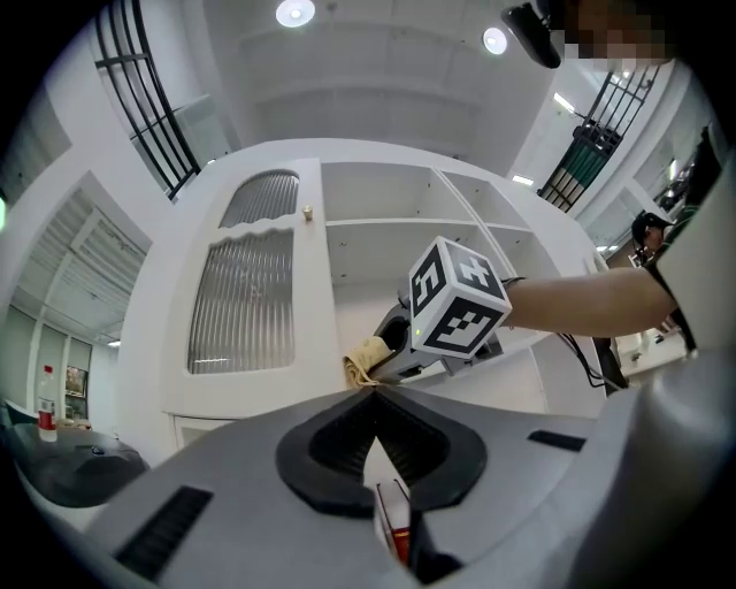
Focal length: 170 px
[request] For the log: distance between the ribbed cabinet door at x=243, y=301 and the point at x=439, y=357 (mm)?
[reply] about 275 millimeters
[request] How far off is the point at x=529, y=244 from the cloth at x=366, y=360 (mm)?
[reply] about 684 millimeters
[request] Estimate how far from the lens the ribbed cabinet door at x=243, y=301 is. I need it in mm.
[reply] about 230 millimeters
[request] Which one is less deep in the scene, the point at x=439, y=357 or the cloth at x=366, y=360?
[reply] the point at x=439, y=357
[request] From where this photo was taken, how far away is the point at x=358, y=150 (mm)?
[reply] about 1050 millimeters
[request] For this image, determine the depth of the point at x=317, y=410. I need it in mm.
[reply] about 75 millimeters
